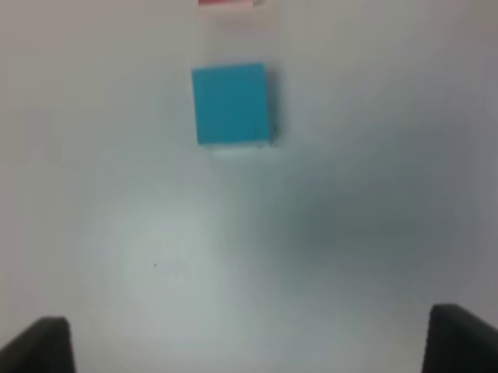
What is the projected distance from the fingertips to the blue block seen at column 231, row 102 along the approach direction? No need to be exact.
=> 7 in.
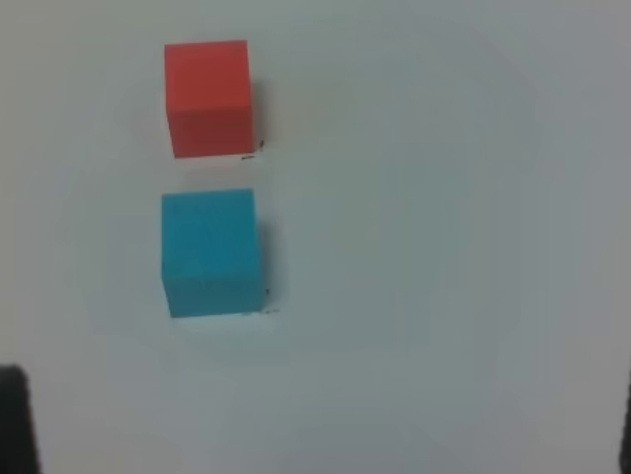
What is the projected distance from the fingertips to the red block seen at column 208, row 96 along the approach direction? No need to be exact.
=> 11 in.
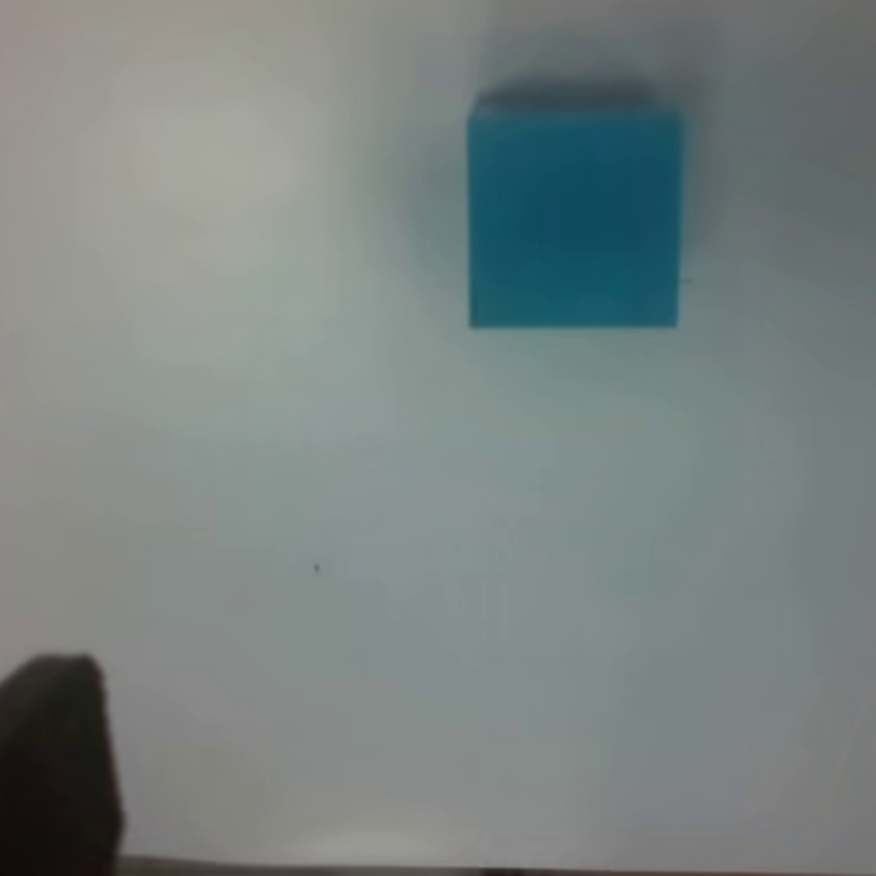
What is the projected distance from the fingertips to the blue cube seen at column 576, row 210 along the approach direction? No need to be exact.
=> 5 in.
